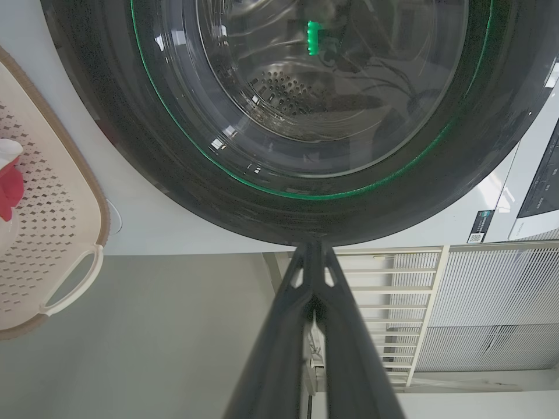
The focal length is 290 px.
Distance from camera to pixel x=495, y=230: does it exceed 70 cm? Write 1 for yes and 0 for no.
0
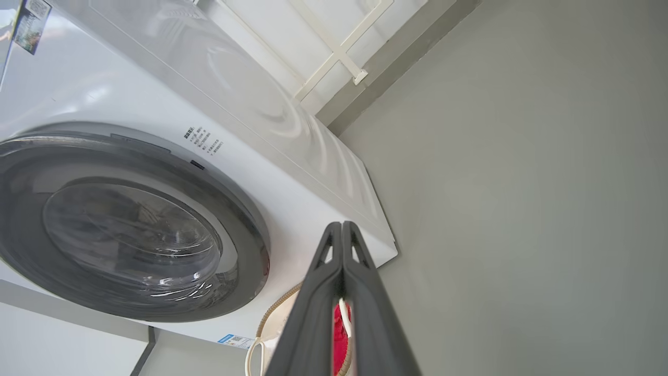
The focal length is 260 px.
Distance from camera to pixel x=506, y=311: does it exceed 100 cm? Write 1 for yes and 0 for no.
0
